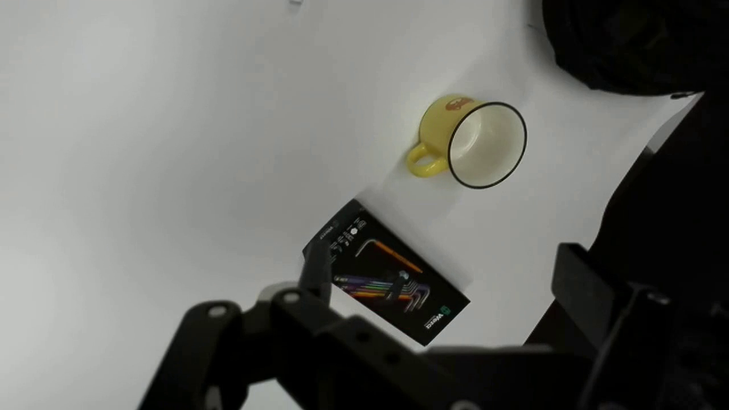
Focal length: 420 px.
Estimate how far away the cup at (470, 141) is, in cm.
47.5
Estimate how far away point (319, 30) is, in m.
0.43
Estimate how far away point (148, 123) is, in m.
0.41
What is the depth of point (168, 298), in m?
0.49
